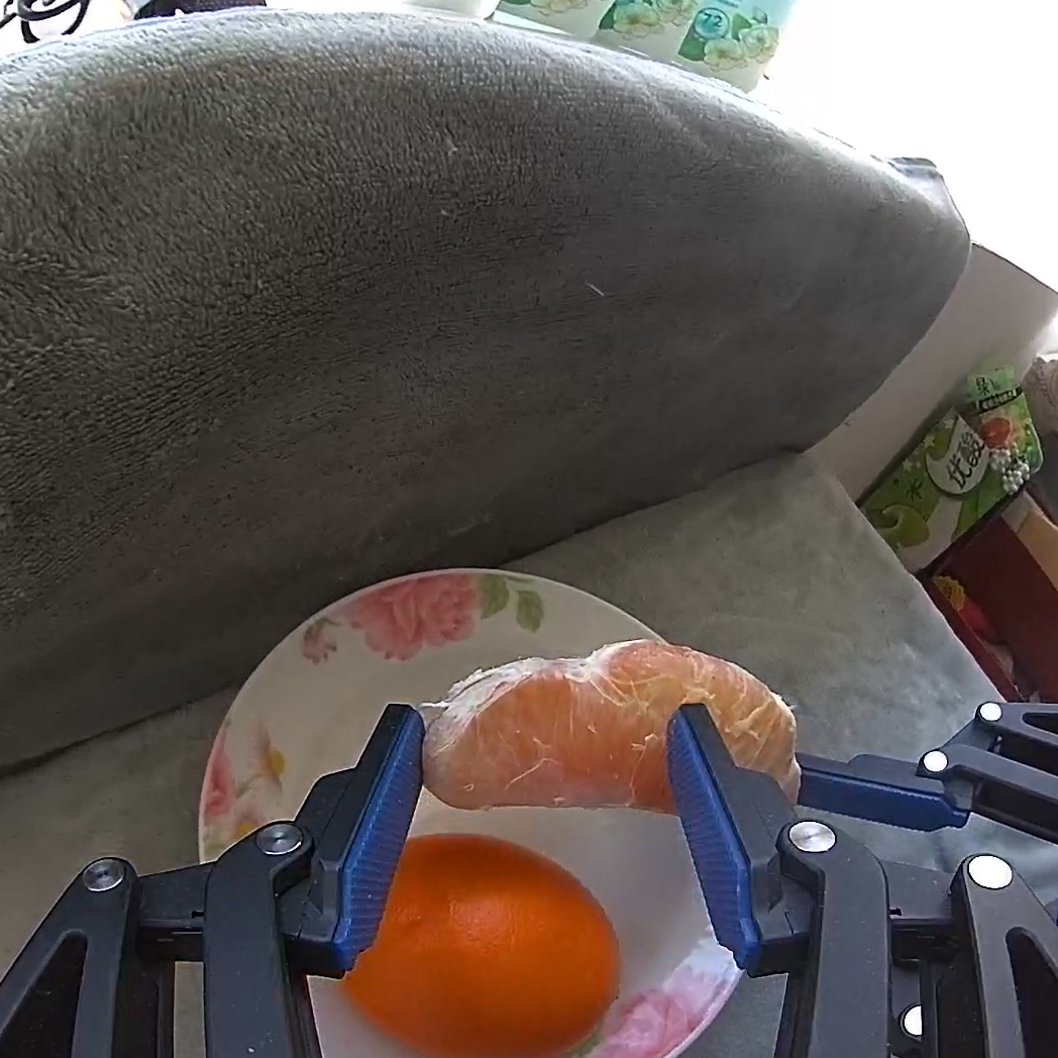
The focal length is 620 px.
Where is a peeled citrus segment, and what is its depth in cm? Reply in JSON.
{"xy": [558, 733], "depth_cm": 11.6}
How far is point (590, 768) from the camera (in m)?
0.12
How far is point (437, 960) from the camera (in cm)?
11.6
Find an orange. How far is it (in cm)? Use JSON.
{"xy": [491, 961], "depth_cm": 11.8}
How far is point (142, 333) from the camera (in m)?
0.08
